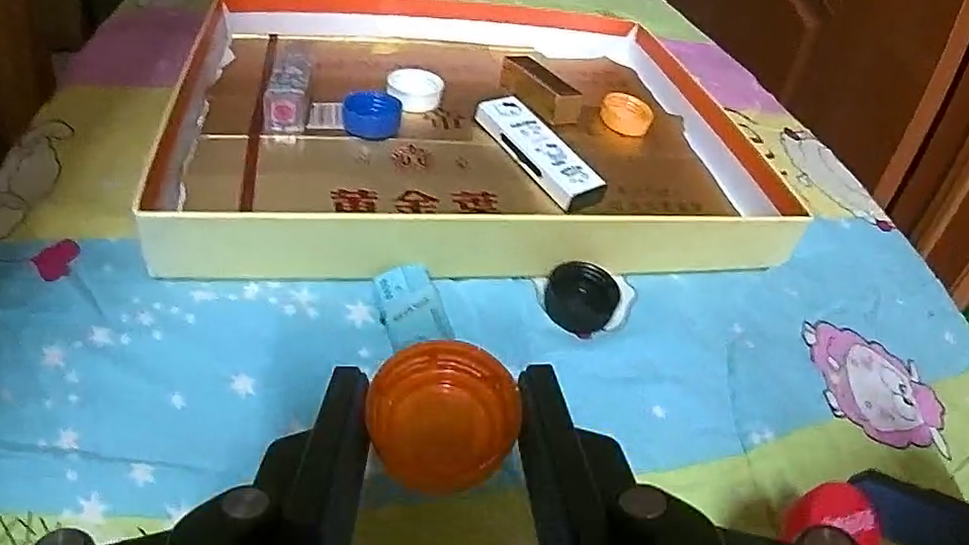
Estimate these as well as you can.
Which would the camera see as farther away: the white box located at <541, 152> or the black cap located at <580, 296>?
The white box
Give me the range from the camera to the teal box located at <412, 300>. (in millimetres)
221mm
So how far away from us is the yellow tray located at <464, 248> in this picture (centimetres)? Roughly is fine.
23cm
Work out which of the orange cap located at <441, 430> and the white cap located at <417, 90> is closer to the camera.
The orange cap
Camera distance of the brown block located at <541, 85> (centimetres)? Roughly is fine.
34cm
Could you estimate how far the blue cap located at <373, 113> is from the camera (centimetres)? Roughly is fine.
30cm
